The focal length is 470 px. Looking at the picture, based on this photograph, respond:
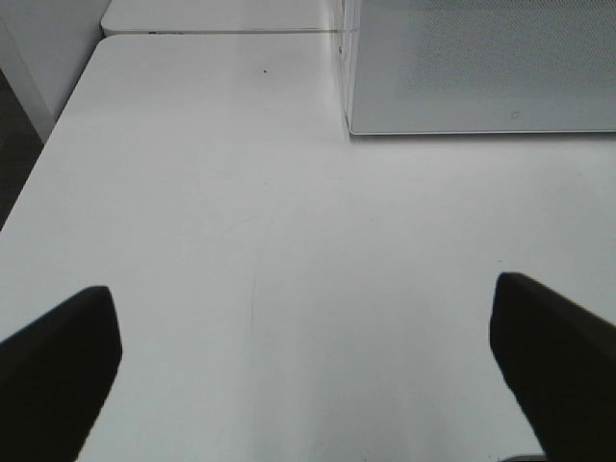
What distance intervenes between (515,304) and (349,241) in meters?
0.344

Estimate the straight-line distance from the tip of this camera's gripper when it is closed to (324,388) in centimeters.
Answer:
26.4

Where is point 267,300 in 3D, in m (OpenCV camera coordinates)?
(-0.034, 0.079, 0.412)

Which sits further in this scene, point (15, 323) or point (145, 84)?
point (145, 84)

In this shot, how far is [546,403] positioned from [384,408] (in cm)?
27.4

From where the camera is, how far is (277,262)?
1.440ft

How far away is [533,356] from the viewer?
104 millimetres

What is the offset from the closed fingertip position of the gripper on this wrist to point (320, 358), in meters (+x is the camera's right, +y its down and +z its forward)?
(0.011, 0.086, 0.258)

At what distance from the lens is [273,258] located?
1.448 feet

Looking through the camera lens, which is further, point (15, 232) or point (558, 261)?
point (15, 232)

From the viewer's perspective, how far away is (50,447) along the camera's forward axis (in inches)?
3.62

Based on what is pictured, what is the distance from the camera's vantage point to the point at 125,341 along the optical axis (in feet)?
1.278

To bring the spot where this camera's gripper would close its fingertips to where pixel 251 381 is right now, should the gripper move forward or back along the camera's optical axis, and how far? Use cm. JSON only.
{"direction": "forward", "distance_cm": 24.6}

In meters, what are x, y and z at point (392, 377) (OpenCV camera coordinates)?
(0.066, 0.129, 0.368)

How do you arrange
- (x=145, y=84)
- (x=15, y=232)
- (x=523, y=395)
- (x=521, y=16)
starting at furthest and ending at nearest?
1. (x=145, y=84)
2. (x=15, y=232)
3. (x=521, y=16)
4. (x=523, y=395)

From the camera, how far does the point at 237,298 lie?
41.4 cm

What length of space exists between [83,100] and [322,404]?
47.7 cm

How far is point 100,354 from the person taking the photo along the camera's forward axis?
0.111 metres

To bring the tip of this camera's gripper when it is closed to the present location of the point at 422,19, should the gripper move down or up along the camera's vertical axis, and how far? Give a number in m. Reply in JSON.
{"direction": "up", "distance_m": 0.204}

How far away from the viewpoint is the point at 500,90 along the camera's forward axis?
0.494 m

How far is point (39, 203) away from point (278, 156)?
25.0cm

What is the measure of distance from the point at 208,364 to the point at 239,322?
0.041 metres

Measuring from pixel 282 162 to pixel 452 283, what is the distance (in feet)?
0.726

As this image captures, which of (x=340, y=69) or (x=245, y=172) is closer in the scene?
(x=245, y=172)

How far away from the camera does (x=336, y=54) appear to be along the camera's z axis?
665 millimetres

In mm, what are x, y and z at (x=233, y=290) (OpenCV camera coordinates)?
(-64, 71, 420)

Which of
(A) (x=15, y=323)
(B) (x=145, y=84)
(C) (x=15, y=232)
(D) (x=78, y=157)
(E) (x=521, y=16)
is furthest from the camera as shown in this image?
(B) (x=145, y=84)
